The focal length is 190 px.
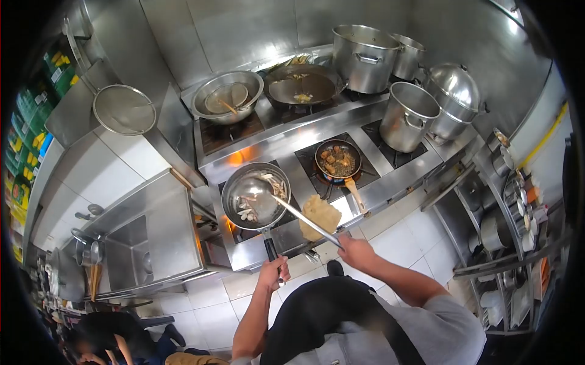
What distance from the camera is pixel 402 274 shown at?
0.376 meters

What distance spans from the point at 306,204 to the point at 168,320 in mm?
1765

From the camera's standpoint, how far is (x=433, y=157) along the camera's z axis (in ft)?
3.194

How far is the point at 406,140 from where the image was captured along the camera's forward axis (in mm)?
783

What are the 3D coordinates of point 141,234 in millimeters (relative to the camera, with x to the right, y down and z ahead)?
(-1272, 454, 1156)

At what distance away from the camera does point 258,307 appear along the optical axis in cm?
42.1

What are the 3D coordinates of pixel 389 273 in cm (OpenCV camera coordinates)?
(25.3, 24.2, 39.8)

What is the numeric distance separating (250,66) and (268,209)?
0.799 meters

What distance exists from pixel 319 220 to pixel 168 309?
172.4cm

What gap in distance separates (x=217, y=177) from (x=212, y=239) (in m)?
0.687

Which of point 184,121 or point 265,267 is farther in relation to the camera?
point 184,121

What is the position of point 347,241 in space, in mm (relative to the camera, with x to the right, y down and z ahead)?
(154, 168, 485)

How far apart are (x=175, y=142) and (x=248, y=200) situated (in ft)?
1.281

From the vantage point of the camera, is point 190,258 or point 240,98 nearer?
point 190,258

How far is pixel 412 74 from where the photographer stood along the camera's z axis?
3.051ft

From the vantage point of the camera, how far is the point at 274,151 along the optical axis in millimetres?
1003

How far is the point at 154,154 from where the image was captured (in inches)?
21.86

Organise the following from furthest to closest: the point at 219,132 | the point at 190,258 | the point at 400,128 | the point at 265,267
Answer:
1. the point at 219,132
2. the point at 400,128
3. the point at 190,258
4. the point at 265,267

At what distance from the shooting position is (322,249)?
1416 millimetres

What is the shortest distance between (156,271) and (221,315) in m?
0.928

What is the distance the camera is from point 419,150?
0.842m

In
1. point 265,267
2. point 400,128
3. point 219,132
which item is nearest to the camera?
point 265,267

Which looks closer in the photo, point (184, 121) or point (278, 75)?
point (184, 121)
